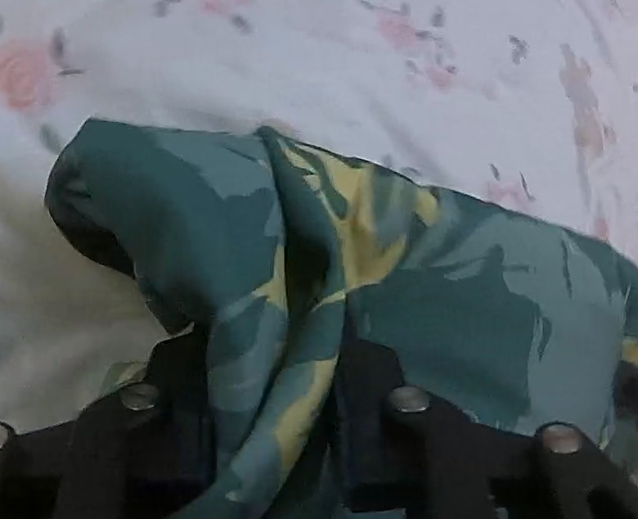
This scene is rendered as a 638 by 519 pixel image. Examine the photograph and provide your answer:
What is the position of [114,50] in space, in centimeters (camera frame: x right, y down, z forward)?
(-5.3, -5.4, 11.5)

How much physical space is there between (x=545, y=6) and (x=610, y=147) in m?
0.088

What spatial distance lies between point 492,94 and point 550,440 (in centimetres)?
16.4

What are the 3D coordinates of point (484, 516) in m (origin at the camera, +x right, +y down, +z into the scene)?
(0.022, 0.034, 0.057)

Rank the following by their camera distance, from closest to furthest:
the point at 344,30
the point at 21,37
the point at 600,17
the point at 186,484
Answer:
the point at 186,484
the point at 21,37
the point at 344,30
the point at 600,17

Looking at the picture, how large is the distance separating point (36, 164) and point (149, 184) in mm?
40

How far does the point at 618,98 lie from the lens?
27.1cm

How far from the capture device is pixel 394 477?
0.224ft

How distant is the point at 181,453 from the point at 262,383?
0.019 metres

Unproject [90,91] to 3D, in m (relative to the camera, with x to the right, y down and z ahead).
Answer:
(-0.057, -0.041, 0.111)

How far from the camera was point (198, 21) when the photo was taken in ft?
0.424

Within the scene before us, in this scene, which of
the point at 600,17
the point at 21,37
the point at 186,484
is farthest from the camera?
the point at 600,17

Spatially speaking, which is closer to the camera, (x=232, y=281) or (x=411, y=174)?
(x=232, y=281)

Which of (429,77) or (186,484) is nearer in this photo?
(186,484)

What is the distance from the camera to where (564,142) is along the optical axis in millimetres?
223

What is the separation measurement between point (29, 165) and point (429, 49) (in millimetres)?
148

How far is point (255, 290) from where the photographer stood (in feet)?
0.289

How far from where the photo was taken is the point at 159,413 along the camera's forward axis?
0.074 m

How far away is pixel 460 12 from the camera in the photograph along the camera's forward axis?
0.637 feet

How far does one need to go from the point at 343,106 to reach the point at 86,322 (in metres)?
0.099

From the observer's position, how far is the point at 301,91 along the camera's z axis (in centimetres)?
14.5

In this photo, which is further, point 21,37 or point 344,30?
point 344,30

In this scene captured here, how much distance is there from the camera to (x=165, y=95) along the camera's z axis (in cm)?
12.3
